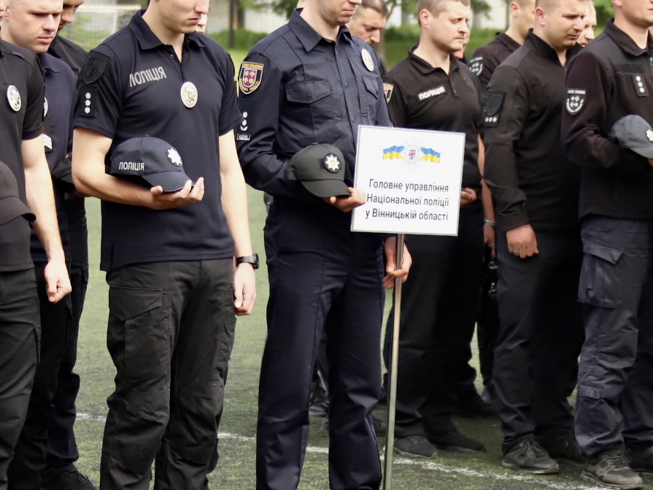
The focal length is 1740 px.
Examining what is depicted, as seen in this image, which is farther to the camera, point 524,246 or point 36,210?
point 524,246

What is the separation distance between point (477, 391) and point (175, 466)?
12.2 ft

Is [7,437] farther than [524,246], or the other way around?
[524,246]

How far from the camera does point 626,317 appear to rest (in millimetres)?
7792

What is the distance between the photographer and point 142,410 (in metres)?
6.09

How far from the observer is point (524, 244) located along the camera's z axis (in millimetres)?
8131

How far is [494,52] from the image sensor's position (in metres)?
10.3

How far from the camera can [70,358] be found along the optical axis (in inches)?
282

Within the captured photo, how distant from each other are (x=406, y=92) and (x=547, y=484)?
2195 millimetres

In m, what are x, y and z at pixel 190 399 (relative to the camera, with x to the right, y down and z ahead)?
(-0.48, 0.54, 6.21)

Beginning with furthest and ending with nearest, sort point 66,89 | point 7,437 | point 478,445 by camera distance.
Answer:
point 478,445 → point 66,89 → point 7,437

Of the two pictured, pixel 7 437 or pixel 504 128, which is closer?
pixel 7 437

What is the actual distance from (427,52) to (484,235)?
3.33 ft

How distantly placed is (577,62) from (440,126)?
1.16m

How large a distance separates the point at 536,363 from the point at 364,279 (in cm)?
206

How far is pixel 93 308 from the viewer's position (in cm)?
1293

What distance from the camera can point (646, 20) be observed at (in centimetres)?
768

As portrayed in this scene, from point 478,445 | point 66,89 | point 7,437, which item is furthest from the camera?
point 478,445

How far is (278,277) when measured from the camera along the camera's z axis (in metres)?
6.57

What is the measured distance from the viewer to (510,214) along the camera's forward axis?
26.8 feet

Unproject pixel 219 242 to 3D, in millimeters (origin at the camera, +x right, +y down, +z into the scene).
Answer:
(-375, -9, 6139)

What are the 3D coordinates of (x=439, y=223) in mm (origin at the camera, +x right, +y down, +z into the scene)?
(423, -82, 6482)

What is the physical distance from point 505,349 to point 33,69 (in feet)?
10.2
